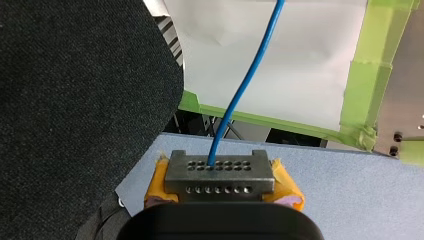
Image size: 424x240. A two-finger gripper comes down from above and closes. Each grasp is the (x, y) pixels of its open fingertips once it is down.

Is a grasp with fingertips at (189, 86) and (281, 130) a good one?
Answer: Yes

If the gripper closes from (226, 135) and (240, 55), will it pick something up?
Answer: Yes

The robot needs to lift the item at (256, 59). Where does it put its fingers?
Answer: [[210, 91], [260, 116]]

